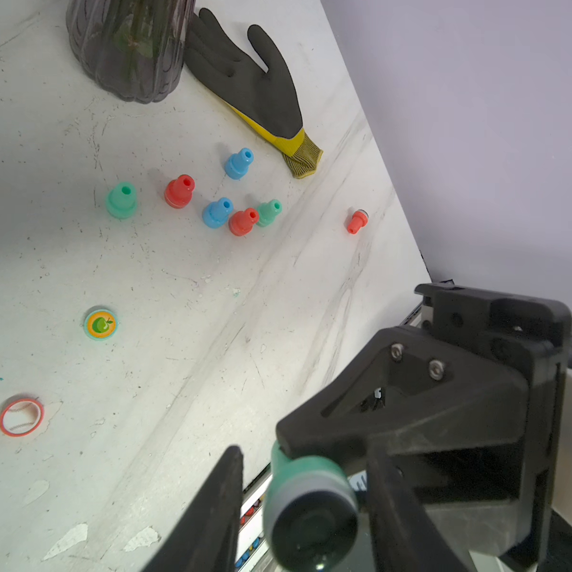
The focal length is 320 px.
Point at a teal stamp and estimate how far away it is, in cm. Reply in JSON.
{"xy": [308, 501], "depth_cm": 8.2}
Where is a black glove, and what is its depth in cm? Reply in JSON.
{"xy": [250, 85], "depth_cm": 42.9}
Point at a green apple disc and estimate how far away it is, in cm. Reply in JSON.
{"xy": [100, 323], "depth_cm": 29.4}
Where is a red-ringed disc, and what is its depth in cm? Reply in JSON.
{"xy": [21, 415], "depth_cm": 24.7}
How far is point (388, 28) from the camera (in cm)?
59.7
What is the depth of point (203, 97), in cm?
40.3
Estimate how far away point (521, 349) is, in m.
0.111
